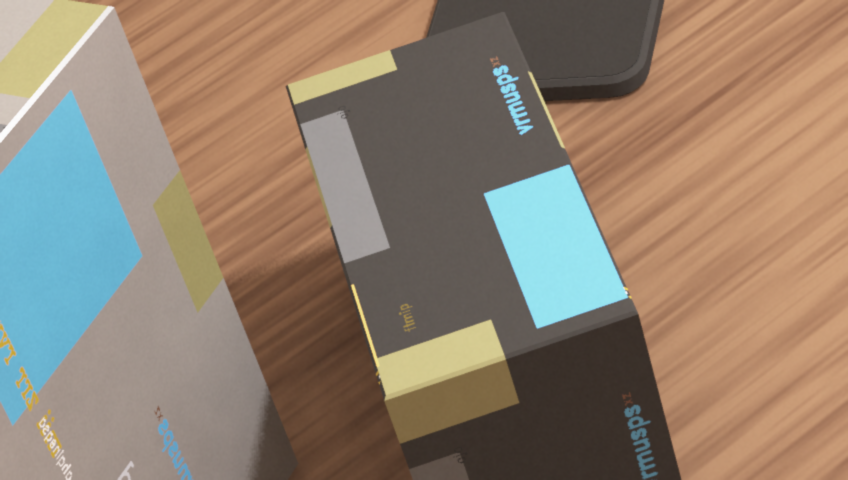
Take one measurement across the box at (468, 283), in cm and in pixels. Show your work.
Actual size ≈ 6.2 cm
Endpoints: (359, 318), (605, 241)
Size in the image = √((605 - 359)² + (318 - 241)²) = 258 px
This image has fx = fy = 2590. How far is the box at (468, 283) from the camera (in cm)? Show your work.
Depth = focal length · actual size / size in the image = 2590 · 6.2 / 258 = 62.2 cm
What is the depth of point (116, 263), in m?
0.605
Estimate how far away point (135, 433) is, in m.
0.623
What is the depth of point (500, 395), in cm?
60.9
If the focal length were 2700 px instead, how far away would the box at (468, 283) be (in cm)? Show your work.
Depth = focal length · actual size / size in the image = 2700 · 6.2 / 258 = 64.9 cm
